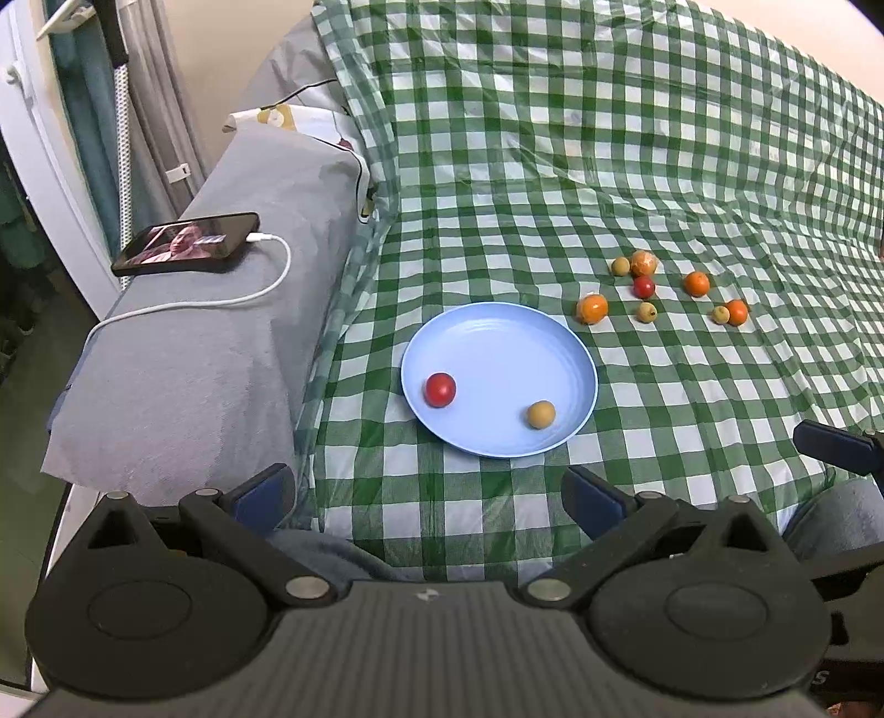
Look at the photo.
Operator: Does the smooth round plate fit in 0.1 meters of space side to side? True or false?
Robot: False.
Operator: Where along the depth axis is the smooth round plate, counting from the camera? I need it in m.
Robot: 0.419 meters.
